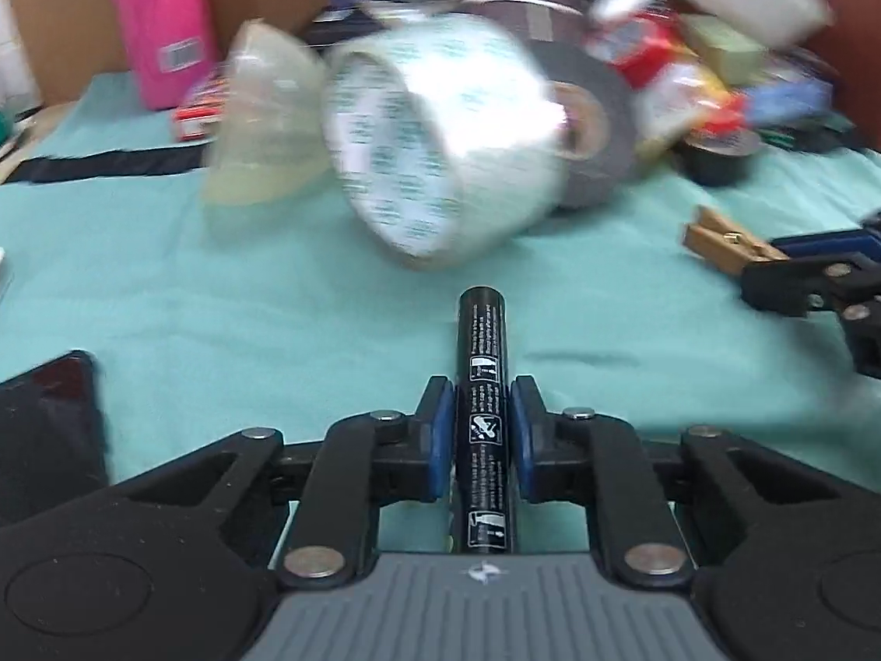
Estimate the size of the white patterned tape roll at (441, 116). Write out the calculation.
Physical span: about 8.2 cm
Opposite edges: (410, 25), (486, 247)
Apparent span = sqrt((486 - 410)^2 + (247 - 25)^2) = 235 px
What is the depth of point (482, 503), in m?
0.109
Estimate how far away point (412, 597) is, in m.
0.054
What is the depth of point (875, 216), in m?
0.164
